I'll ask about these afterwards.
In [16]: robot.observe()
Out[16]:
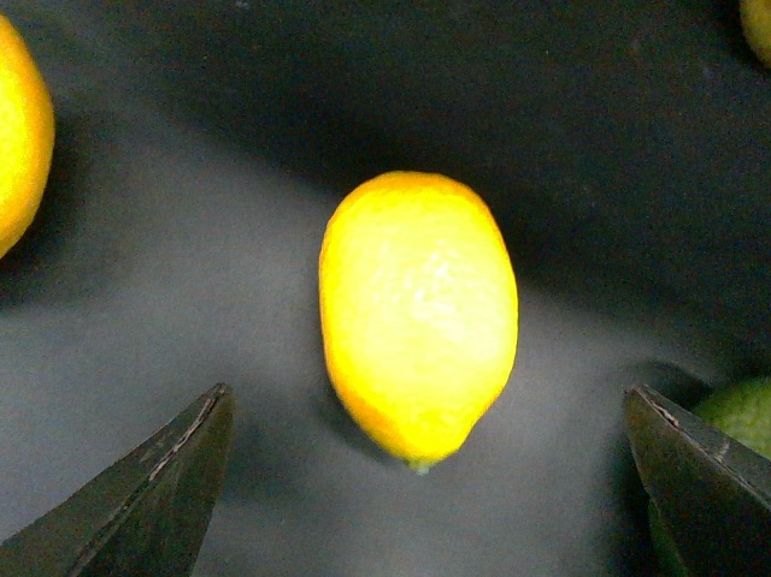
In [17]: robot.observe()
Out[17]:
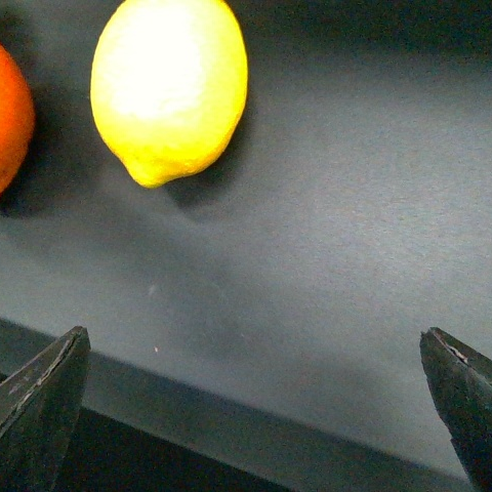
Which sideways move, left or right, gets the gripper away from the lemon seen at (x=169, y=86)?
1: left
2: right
2: right
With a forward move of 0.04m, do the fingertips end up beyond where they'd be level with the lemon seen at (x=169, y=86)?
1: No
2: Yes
1: No
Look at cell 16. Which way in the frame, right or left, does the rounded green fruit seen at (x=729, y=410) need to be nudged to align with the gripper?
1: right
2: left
2: left
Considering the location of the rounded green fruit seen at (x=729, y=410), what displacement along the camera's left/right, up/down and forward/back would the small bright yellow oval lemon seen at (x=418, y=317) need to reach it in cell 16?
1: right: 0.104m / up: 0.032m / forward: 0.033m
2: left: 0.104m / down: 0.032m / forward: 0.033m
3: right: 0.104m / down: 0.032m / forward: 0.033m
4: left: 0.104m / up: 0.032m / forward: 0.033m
3: right: 0.104m / down: 0.032m / forward: 0.033m
